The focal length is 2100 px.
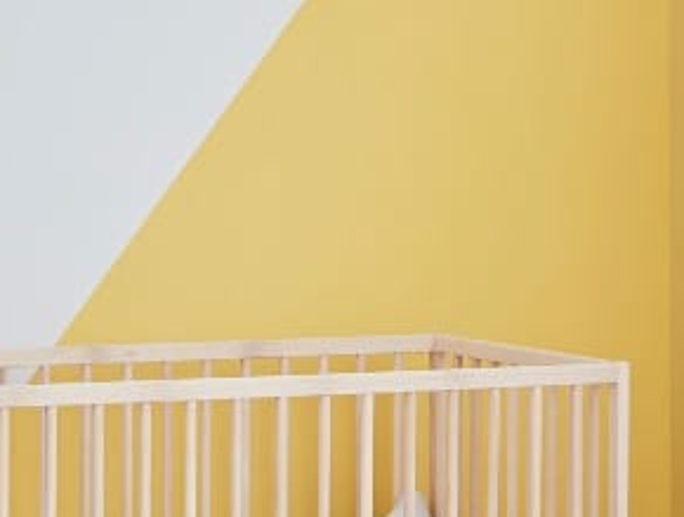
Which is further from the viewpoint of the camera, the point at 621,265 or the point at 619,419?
the point at 621,265

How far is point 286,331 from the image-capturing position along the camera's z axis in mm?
3828

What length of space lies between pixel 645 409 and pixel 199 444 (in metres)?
0.95

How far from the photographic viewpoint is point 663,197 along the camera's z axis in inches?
163

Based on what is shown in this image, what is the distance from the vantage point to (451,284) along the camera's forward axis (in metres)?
3.98

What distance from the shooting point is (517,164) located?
4.04 meters

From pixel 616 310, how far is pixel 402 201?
0.50 m

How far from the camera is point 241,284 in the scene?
3.79 meters

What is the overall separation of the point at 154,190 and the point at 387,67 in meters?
0.52

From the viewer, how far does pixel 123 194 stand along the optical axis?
3.69 meters

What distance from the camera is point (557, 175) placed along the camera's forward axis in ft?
13.3

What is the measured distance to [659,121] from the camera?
414cm

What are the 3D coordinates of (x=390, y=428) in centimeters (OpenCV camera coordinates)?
(9, 32, 393)

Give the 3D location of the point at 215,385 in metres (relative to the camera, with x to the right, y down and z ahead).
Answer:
(-0.18, 0.18, 2.97)

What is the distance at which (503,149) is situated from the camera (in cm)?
402

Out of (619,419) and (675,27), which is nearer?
(619,419)

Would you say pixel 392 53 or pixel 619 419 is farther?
pixel 392 53

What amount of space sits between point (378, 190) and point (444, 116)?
0.65 feet

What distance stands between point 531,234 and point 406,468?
1.00m

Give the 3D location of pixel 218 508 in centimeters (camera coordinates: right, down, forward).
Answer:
(-22, 44, 372)

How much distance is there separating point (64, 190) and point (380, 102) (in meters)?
0.63
